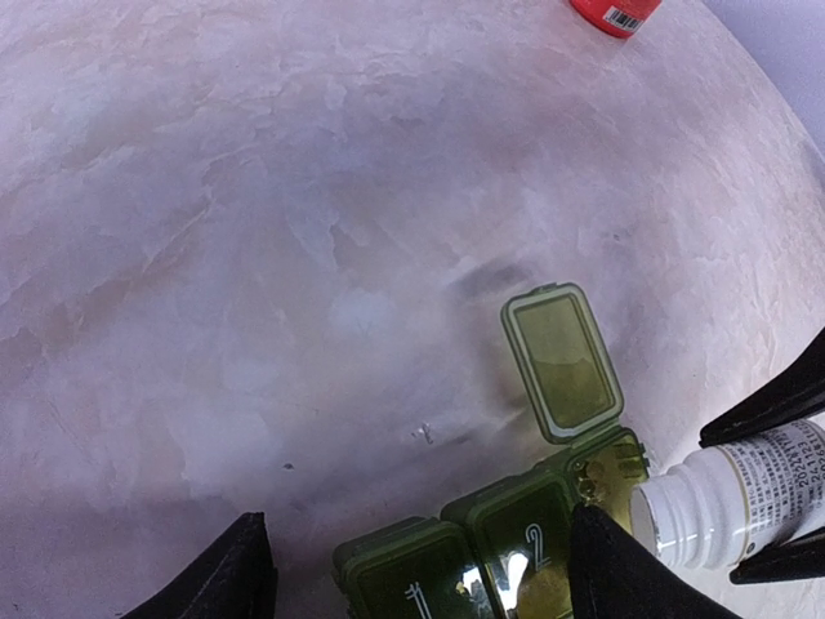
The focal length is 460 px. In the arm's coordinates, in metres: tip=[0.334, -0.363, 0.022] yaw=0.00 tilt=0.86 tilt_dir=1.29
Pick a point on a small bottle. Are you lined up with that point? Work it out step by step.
Small bottle: pixel (740, 497)
Spot straight below the gripper: (419, 535)
Gap right in the picture ≈ 0.066 m
Gap up in the picture ≈ 0.001 m
Picture right, in the arm's axes = (cos(yaw), sin(yaw)) = (cos(0.00), sin(0.00)) = (1.000, 0.000)
Picture up, in the arm's axes = (-sin(yaw), cos(yaw)) = (0.000, 1.000)
Move = gap right · picture right + gap up · picture up = 0.066 · (1.000, 0.000) + 0.001 · (0.000, 1.000) = (0.066, 0.001) m
New position = tip + move = (0.334, -0.363) + (0.066, 0.001) = (0.400, -0.362) m
Distance to move = √(0.066² + 0.001²) = 0.066 m
Lined up (within 0.02 m)? 0.066 ≥ 0.02, so no
